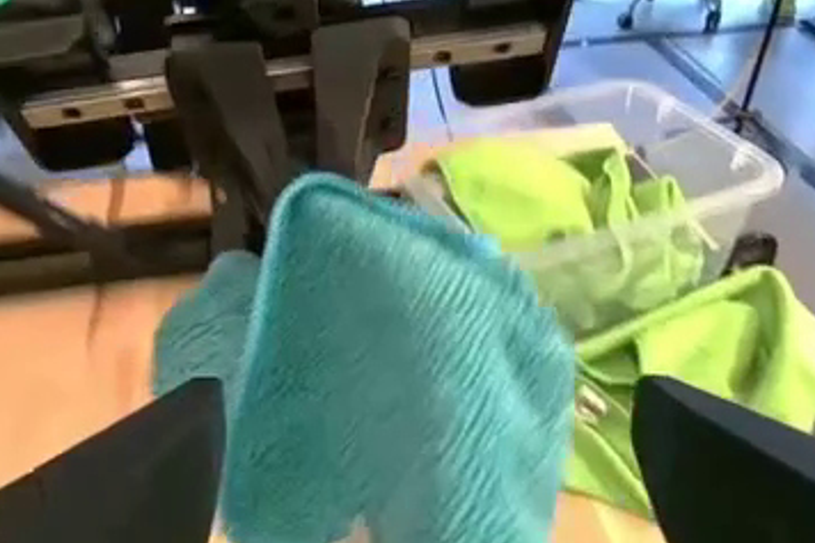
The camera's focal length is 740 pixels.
[request] sideways move needed to align with the sky-blue fuzzy microfiber towel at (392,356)?
[reply] About 0.5 centimeters to the left.
[request] how far ahead along the gripper direction is the sky-blue fuzzy microfiber towel
[reply] I'd say 5.1 centimeters.
